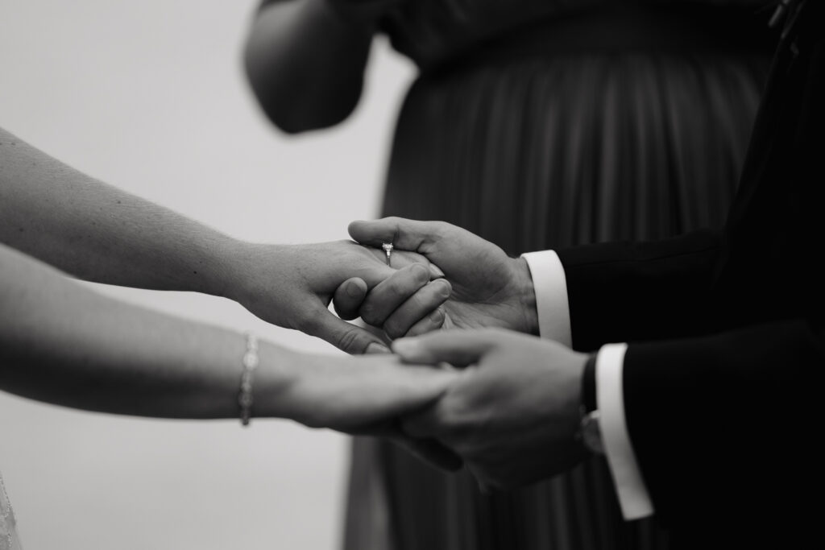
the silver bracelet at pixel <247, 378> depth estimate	3.3 ft
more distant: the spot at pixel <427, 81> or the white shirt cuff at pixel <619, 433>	the spot at pixel <427, 81>
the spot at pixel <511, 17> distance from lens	4.3 ft
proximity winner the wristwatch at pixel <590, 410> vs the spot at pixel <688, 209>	the wristwatch at pixel <590, 410>
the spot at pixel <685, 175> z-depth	4.2 ft
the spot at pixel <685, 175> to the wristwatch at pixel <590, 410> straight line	1.2 ft
